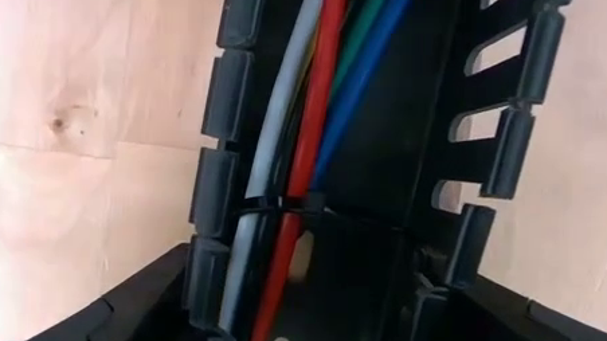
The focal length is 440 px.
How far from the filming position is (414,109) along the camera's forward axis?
101 millimetres

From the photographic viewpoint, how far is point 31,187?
0.090 metres

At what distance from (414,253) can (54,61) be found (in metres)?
0.089

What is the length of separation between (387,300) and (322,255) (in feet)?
0.059

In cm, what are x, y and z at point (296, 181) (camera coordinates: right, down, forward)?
(-0.2, 0.2, 9.0)

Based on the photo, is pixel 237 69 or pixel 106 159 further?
pixel 106 159

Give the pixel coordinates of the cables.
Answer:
(296,124)

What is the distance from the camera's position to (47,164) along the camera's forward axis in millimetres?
90

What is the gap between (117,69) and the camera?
3.57 inches

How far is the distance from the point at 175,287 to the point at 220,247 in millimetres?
16

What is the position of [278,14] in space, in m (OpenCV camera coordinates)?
(-0.005, -0.032, 0.091)

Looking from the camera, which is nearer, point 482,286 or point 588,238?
point 482,286

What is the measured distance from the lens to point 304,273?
99 millimetres

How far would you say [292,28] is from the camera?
0.092 m

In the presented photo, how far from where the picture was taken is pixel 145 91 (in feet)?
0.300

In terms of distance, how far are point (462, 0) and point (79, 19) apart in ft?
0.269

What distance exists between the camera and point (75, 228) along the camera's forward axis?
0.092m

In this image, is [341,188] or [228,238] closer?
[228,238]
